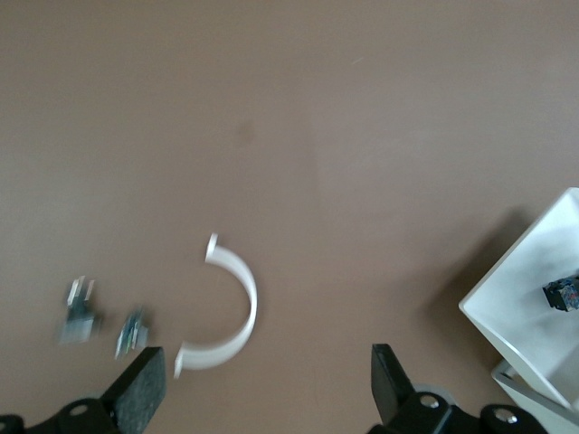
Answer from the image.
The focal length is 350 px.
Input: What depth does the camera see the drawer located at (530,306) at in cm? Answer in a sentence.
Output: From the lens, the drawer located at (530,306) is about 56.7 cm away.
Input: What depth does the camera see pixel (347,109) at in cm? Answer in a sentence.
Output: From the lens, pixel (347,109) is about 55.4 cm away.
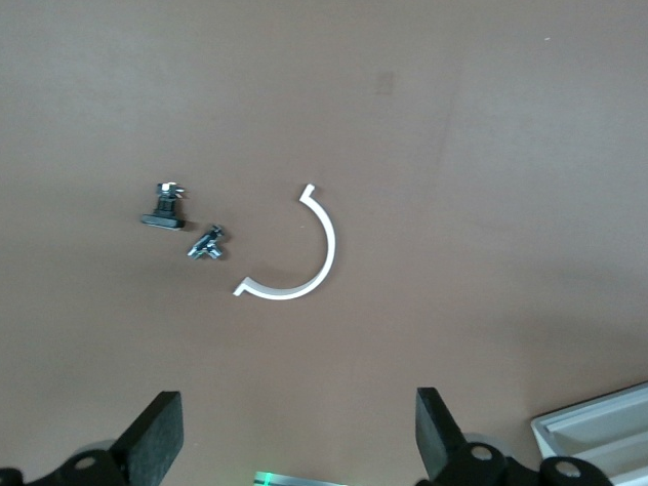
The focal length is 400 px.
Input: What depth does the camera see pixel (35,79) at in cm? Answer in a sentence.
Output: From the lens, pixel (35,79) is about 54.4 cm away.
Input: What depth does the camera see the cabinet located at (600,429) at in cm? Answer in a sentence.
Output: From the lens, the cabinet located at (600,429) is about 58.6 cm away.
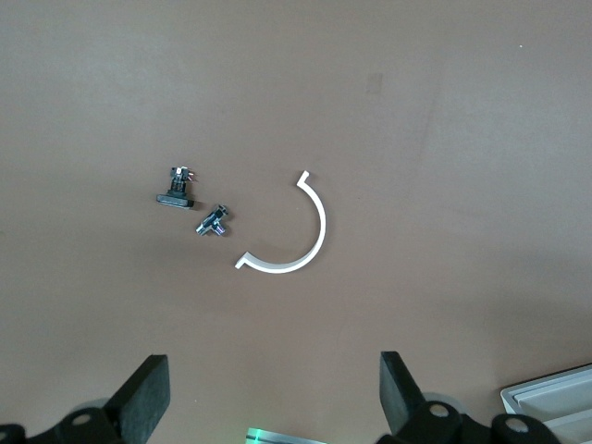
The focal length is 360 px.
Input: What depth does the camera see the white curved strip located at (321,228) at in cm? Answer in a sentence.
Output: From the lens, the white curved strip located at (321,228) is about 57.9 cm away.
Input: What depth does the camera see the cabinet located at (555,407) at in cm? Answer in a sentence.
Output: From the lens, the cabinet located at (555,407) is about 58.7 cm away.
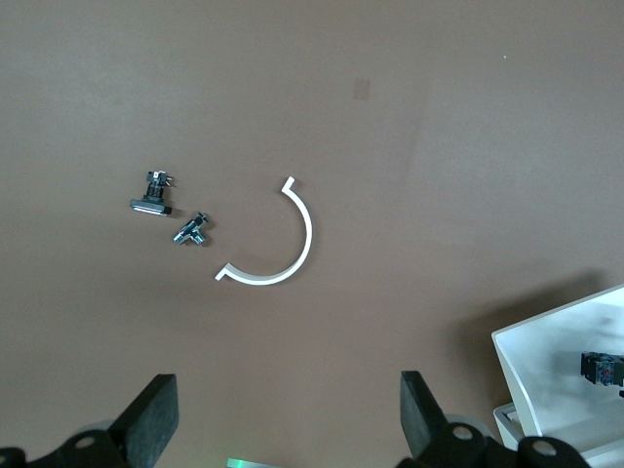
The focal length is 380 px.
Input: What depth does the camera see pixel (24,37) at in cm? Answer in a sentence.
Output: From the lens, pixel (24,37) is about 54.7 cm away.
Input: What depth does the camera see the white curved strip located at (296,264) at in cm? Answer in a sentence.
Output: From the lens, the white curved strip located at (296,264) is about 58.6 cm away.
